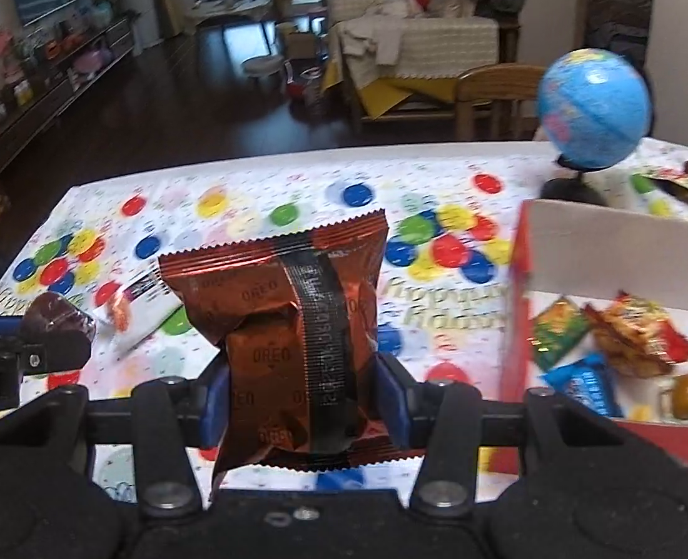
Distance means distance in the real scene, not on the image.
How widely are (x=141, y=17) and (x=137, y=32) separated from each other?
0.534 ft

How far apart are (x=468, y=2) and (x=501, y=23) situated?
180 millimetres

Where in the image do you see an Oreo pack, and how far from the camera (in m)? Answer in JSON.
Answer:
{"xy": [299, 327], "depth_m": 0.127}

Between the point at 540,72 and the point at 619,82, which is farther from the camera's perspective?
the point at 540,72

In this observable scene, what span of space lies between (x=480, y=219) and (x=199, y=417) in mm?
506

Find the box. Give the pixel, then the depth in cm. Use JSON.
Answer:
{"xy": [643, 233], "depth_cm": 37.7}

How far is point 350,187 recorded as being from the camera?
616 millimetres

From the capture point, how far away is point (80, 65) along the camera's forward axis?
2962 millimetres

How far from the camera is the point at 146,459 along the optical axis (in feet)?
0.21

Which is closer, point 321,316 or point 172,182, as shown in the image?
point 321,316

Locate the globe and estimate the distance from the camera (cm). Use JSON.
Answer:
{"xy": [593, 108], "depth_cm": 41.4}

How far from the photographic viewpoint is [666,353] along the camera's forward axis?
0.32 metres

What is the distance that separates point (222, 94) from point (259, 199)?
2575 mm

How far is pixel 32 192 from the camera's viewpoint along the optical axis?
212.6 cm

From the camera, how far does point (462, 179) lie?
24.09 inches

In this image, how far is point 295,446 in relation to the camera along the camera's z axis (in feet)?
0.42

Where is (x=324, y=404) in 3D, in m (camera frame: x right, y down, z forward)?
(-0.005, 0.035, 0.129)

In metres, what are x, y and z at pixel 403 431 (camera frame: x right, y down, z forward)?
(0.013, 0.034, 0.100)

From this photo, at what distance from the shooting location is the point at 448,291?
0.47 m

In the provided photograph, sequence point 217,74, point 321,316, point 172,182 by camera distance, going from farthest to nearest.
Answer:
point 217,74, point 172,182, point 321,316
